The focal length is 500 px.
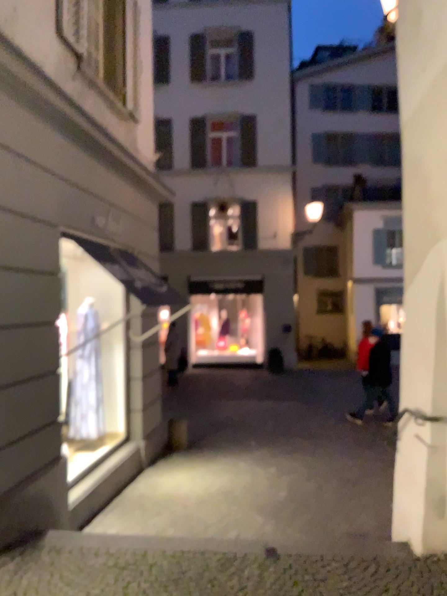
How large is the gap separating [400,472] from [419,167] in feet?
6.74

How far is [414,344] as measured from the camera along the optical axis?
131 inches

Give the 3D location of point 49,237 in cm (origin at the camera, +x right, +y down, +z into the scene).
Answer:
(-142, -44, 411)

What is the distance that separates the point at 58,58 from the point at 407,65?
2.97m

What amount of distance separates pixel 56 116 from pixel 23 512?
3.06m

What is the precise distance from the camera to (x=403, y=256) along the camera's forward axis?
368 centimetres

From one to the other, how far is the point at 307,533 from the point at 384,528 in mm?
752

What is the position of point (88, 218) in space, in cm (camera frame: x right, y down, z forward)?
(-130, -70, 487)

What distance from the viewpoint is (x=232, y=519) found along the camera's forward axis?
4.79m

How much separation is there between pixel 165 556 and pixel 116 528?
5.36 feet

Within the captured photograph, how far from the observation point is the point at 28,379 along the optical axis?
3.71 m

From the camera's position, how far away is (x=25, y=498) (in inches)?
145

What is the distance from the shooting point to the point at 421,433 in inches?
124

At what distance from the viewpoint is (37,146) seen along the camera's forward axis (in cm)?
389

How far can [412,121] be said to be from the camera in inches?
138

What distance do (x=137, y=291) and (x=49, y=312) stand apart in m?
0.94

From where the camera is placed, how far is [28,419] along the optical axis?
3.71 m

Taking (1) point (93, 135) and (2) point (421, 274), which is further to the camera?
(1) point (93, 135)

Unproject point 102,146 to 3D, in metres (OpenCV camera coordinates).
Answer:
(-1.19, -1.44, 5.00)
